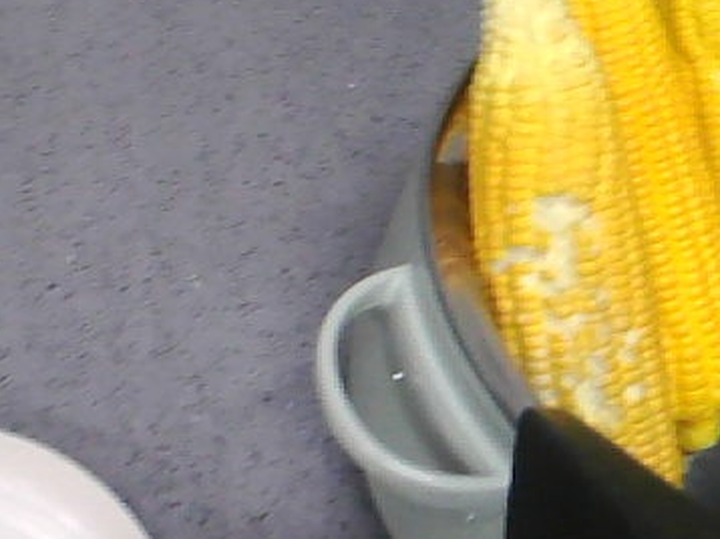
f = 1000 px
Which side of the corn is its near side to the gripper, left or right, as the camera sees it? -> left
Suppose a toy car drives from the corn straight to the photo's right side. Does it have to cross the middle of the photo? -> no
